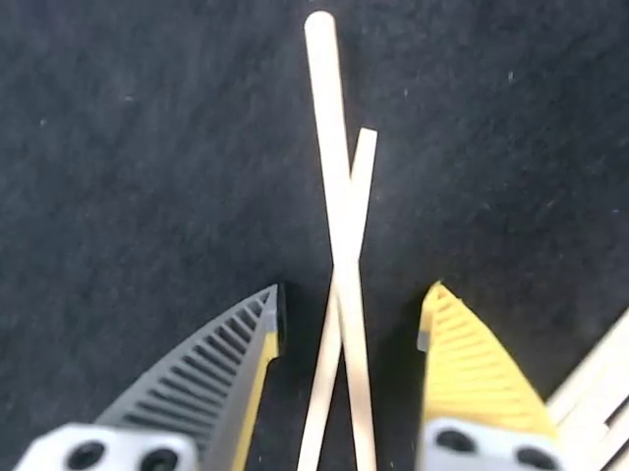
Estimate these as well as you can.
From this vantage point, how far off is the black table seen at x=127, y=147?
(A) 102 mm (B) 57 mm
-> (A)
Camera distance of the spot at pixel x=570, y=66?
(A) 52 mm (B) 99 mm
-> (B)
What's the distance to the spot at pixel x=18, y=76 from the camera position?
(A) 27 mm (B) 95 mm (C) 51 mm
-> (B)
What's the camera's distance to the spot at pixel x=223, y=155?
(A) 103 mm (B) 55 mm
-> (A)
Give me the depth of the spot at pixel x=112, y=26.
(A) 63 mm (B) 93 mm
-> (B)
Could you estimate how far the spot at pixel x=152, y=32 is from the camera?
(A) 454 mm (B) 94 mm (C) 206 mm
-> (B)
